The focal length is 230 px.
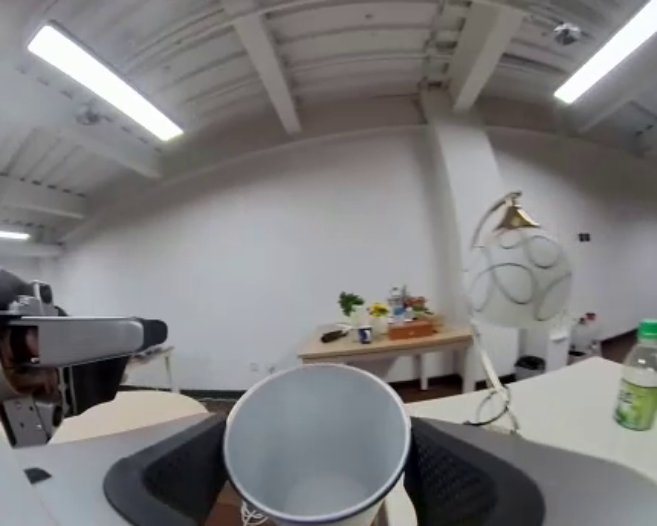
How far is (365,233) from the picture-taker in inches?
87.34

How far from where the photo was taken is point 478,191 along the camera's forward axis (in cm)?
193.1

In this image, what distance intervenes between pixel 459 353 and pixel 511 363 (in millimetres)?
517

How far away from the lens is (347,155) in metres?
2.289

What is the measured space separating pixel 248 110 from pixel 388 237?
6.326ft

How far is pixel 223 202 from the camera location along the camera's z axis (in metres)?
2.351

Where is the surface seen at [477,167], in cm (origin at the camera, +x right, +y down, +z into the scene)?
(140.0, -93.9, 195.1)

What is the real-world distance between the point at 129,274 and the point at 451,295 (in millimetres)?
3791

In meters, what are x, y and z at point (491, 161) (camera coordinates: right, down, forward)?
(1.569, -1.030, 1.948)

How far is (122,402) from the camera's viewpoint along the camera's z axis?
0.588 m

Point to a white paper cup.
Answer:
(318,457)

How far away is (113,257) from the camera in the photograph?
2.435 metres

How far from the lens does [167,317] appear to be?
7.571ft

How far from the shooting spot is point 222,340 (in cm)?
224.0

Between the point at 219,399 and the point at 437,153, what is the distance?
3476 millimetres
